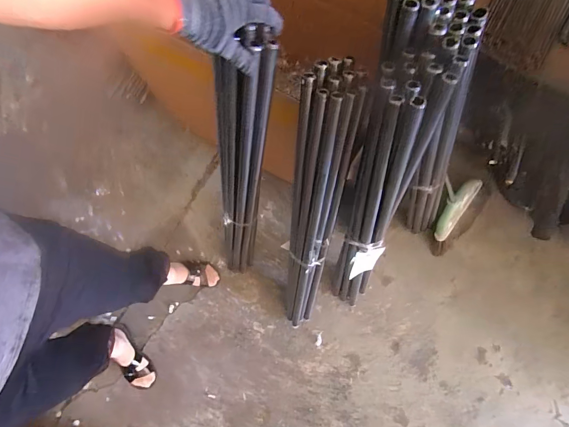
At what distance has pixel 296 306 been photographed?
1.13 m

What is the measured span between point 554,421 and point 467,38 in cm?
130.5

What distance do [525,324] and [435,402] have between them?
0.42m

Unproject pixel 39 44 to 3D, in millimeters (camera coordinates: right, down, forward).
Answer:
(-923, -637, 1208)

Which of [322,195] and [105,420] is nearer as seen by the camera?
[322,195]

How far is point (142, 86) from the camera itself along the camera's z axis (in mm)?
1220

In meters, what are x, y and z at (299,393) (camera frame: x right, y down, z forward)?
(0.053, 0.615, 1.099)

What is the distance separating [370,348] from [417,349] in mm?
160

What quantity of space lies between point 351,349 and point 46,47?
1.58m

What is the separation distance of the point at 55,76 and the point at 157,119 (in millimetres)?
434

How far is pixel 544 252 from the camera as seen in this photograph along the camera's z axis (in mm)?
1120

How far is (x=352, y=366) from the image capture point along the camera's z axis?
3.625 feet

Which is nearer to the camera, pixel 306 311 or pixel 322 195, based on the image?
pixel 322 195

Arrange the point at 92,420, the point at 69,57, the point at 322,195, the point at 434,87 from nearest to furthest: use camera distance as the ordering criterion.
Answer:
the point at 434,87
the point at 322,195
the point at 92,420
the point at 69,57

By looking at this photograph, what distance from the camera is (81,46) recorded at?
1198mm

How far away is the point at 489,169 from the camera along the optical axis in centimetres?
108.3

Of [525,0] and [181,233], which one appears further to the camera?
[181,233]

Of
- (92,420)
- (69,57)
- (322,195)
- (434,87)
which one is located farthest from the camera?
(69,57)

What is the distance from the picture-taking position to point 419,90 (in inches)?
17.94

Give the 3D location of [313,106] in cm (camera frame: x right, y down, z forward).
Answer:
(5.0, -18.3, 55.4)

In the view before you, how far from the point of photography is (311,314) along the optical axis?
1127mm

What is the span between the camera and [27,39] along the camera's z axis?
1201 mm

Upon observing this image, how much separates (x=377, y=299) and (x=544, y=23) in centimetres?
90.0
